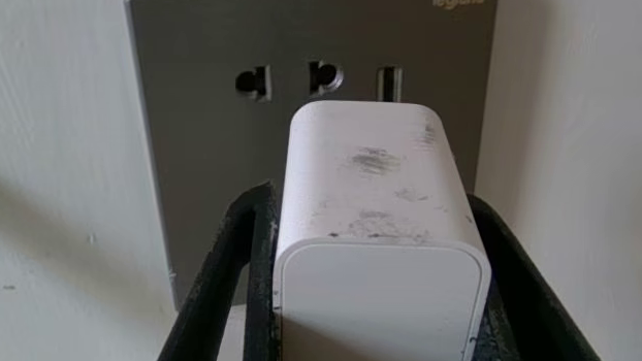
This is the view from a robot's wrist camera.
Q: How far apart are the adapter located at [379, 309] and the wall socket located at [247, 132] in real space, point to point, in centimeters? Number only.
A: 8.4
Q: Looking at this photo, what's the depth of the wall socket located at [247, 132], in centimeters? Number only.
A: 16.8
Q: Who's closer to the camera, the adapter located at [379, 309] or the point at [99, 222]?
A: adapter located at [379, 309]
Q: Along the viewing direction, how far away is the point at [383, 214], in centimeters? Number only.
A: 9.6
